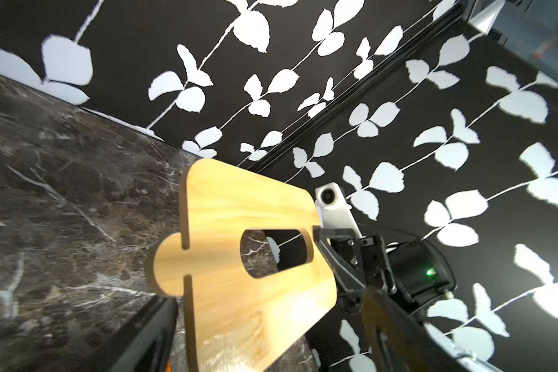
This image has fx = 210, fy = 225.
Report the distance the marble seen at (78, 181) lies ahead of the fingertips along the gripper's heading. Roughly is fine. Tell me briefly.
Roughly 26 centimeters ahead of the tips.

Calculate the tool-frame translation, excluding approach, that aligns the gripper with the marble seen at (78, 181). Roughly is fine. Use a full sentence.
It's 33 centimeters left and 7 centimeters down in the gripper's frame.

